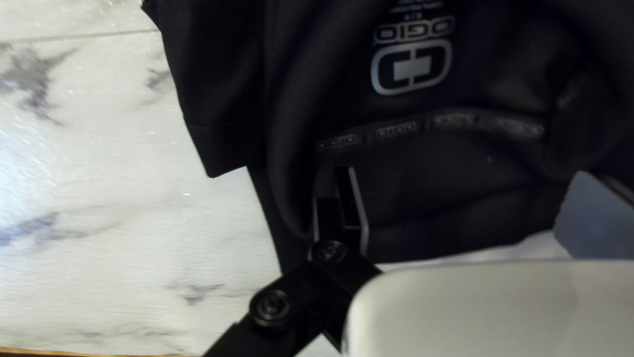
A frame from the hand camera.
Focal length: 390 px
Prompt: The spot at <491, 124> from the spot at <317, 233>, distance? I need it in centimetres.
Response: 12.5 cm.

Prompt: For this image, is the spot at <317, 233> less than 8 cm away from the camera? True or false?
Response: False.

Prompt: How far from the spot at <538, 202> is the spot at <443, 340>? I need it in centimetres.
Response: 18.3 cm.

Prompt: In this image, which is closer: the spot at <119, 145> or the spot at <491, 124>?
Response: The spot at <491, 124>.

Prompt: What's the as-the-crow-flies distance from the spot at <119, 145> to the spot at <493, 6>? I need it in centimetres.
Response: 23.1 cm.

